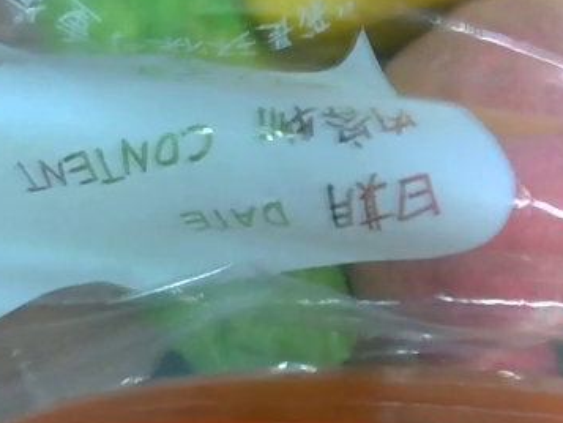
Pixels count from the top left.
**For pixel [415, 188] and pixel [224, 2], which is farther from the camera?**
Pixel [224, 2].

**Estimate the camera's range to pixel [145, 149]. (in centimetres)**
Around 9.2 cm.

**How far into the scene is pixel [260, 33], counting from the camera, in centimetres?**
Around 11.7 cm.

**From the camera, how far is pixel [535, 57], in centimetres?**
Around 11.1 cm.

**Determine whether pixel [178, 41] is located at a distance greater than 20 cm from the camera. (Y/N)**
N.

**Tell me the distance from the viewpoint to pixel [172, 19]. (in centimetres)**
Around 11.5 cm.

